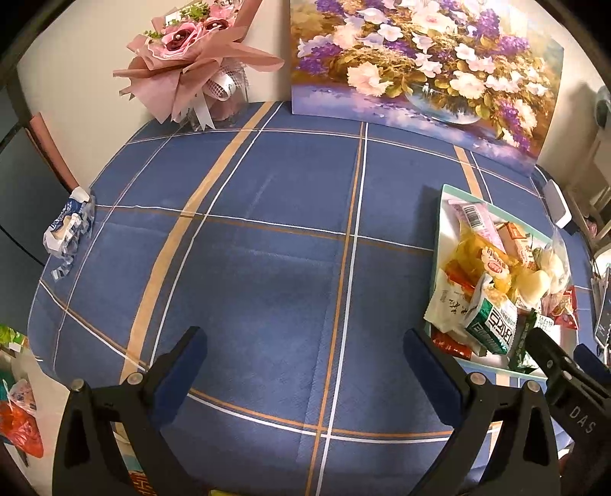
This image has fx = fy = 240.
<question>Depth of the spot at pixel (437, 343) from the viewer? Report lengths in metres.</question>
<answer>0.186 m</answer>
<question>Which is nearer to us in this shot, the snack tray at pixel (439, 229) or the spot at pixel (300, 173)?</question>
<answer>the snack tray at pixel (439, 229)</answer>
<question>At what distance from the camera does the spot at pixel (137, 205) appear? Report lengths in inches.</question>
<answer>12.7 in</answer>
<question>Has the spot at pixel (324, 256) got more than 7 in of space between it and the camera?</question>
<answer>yep</answer>
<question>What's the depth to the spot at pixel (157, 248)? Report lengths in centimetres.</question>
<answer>27.5 cm</answer>
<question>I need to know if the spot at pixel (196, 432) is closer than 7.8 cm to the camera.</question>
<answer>nope</answer>
